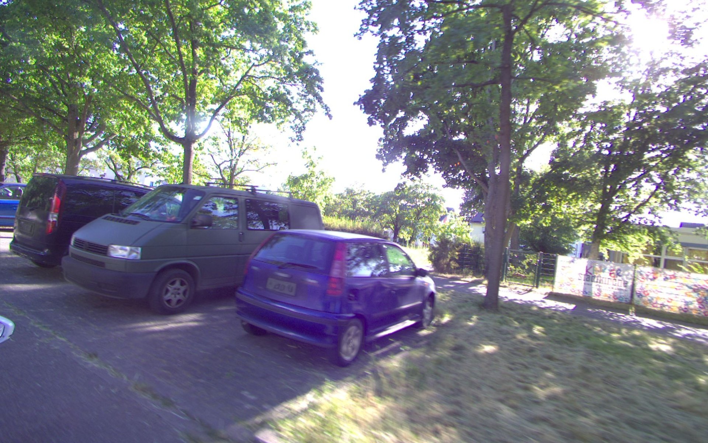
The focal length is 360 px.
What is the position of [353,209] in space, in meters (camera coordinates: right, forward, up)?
(-0.28, 62.80, 3.70)

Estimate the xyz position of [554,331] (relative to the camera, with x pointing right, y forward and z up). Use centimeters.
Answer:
(375, 687, -182)

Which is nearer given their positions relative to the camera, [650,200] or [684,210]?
[650,200]

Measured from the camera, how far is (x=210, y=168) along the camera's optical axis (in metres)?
24.5

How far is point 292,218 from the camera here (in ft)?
24.1

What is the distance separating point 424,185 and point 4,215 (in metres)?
53.7

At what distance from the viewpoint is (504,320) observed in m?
7.00

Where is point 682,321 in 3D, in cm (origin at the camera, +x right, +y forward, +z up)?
(979, 1091, -259)

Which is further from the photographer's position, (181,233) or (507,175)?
(507,175)

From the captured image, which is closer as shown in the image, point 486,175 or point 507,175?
point 507,175

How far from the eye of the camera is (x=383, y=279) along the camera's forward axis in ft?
15.0

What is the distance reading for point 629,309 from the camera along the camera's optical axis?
11804 mm

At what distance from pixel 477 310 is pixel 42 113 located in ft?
87.4

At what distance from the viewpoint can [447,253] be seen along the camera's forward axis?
16.2 metres

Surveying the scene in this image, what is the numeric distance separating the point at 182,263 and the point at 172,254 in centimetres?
20

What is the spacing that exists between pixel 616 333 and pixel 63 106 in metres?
28.3

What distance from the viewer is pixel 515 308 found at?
8721mm

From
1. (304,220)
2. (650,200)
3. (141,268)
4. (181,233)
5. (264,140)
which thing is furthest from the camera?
(264,140)

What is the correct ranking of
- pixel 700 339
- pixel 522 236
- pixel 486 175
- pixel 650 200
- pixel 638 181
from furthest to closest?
pixel 522 236
pixel 486 175
pixel 650 200
pixel 638 181
pixel 700 339

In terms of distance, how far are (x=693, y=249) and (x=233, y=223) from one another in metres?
22.1

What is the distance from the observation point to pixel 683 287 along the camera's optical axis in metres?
12.5

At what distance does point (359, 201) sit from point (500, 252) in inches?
2205

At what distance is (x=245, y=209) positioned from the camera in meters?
6.27
